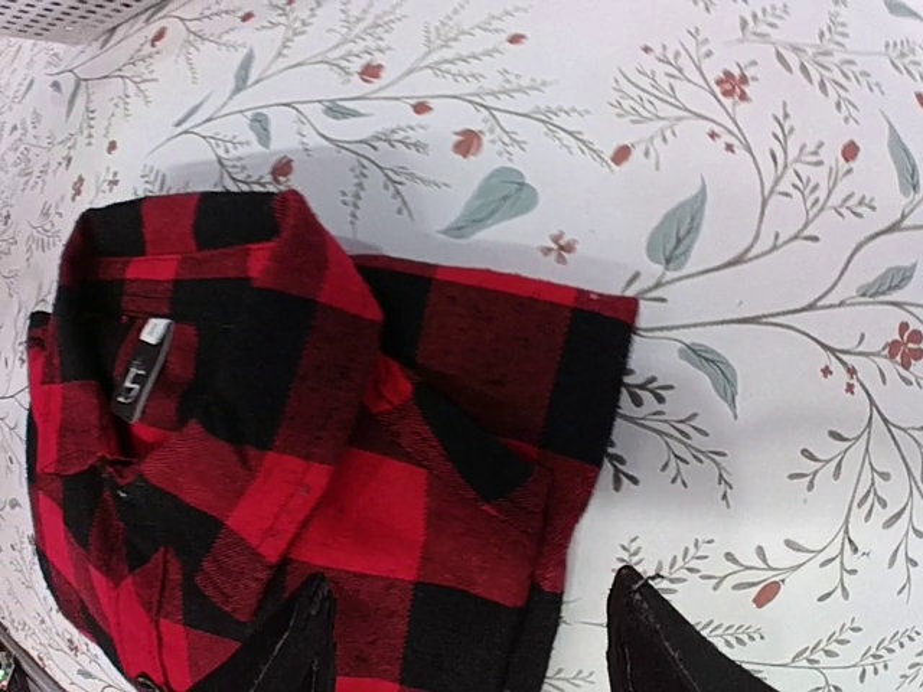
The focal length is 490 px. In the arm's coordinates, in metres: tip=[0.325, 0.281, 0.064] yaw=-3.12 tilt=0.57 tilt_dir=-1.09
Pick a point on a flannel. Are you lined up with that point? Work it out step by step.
Flannel: at (382, 424)
Where the gripper would land: (505, 540)
Error right in the picture ≈ -0.031 m
Error up in the picture ≈ 0.034 m
Picture right, in the arm's axes = (cos(yaw), sin(yaw)) = (cos(-3.12), sin(-3.12)) = (-1.000, -0.022)
Picture up, in the arm's axes = (-sin(yaw), cos(yaw)) = (0.022, -1.000)
Move = error right * picture right + error up * picture up = -0.031 * (-1.000, -0.022) + 0.034 * (0.022, -1.000) = (0.032, -0.033) m
Target = tip + move = (0.325, 0.281) + (0.032, -0.033) = (0.357, 0.248) m
Distance to move = sqrt(0.032^2 + (-0.033)^2) = 0.046 m
Lined up (within 0.02 m)? 0.046 >= 0.02, so no
